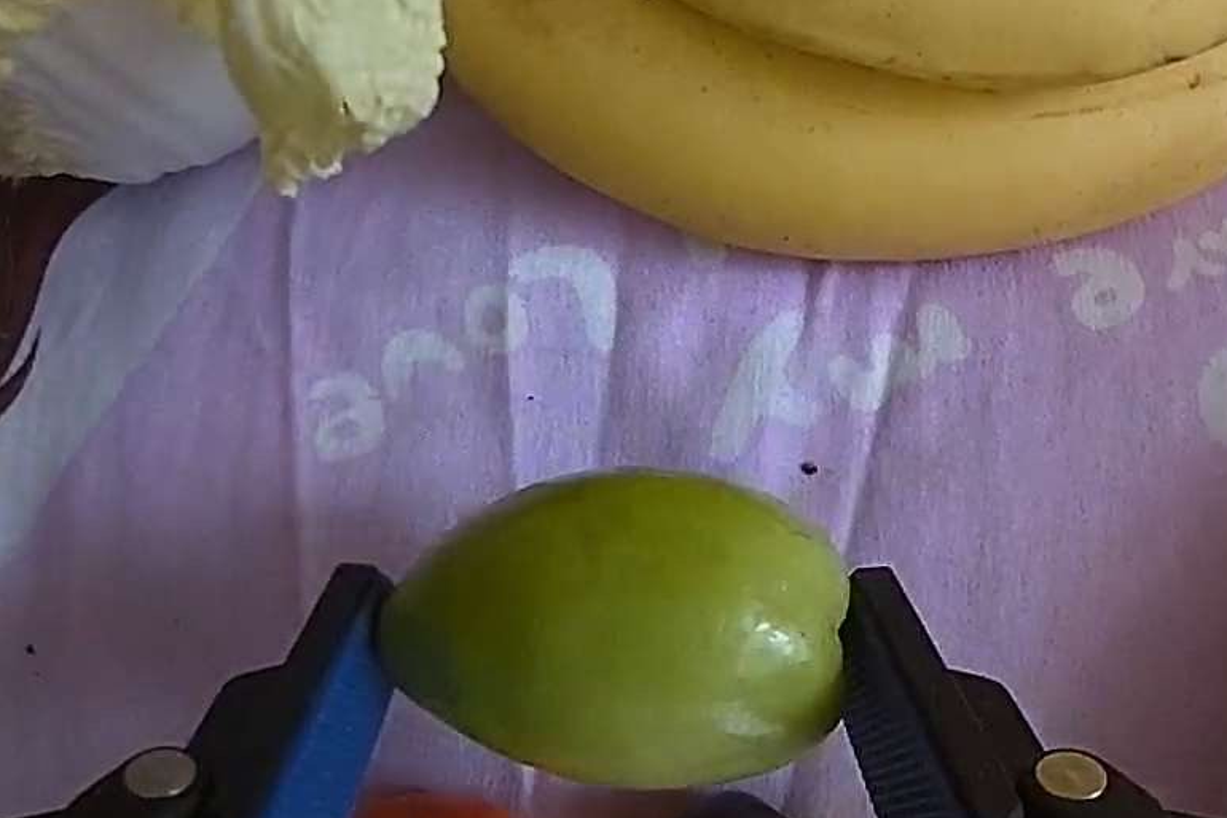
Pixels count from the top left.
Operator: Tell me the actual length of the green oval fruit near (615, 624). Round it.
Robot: 5 centimeters
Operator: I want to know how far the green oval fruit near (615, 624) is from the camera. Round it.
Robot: 10 centimeters
